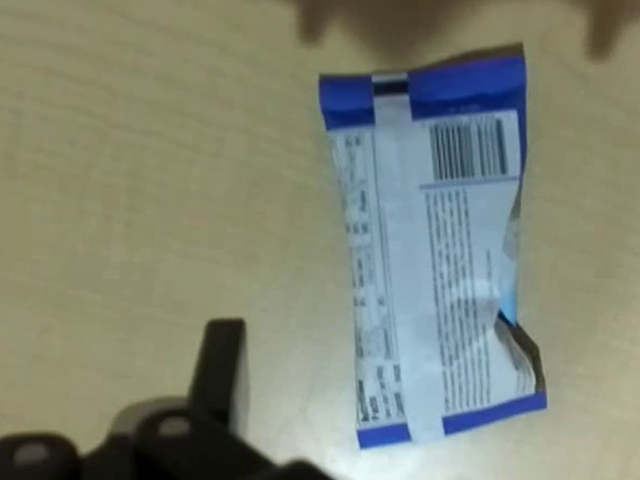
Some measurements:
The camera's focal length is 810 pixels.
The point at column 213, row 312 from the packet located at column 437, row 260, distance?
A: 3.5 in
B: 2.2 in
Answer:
A: 3.5 in
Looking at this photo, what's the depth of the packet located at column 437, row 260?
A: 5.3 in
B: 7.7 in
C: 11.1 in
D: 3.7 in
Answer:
C: 11.1 in
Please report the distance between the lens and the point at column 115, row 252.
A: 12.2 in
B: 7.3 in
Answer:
A: 12.2 in
